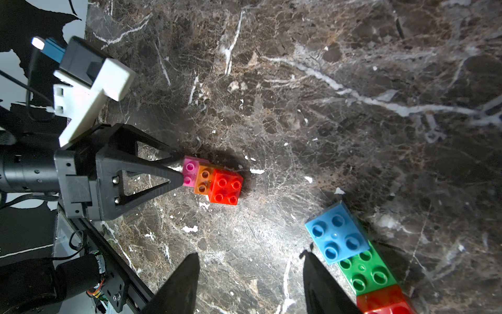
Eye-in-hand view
fingertips to the blue brick seen at (x=335, y=230), forward component along the gripper's axis only, in centimetres?
=> Still 3.2 centimetres.
Measure how far the green brick seen at (x=366, y=273) sits above or below the gripper's centerline in the wrist view. [centimetres]
=> That's 4.5 centimetres down, gripper frame.
How much does the wrist need to advance for the fingertips to be even with the green brick seen at (x=366, y=273), in centimetres?
=> About 2.4 centimetres.
Is the gripper more to the left than the blue brick seen at (x=335, y=230) is?
=> Yep
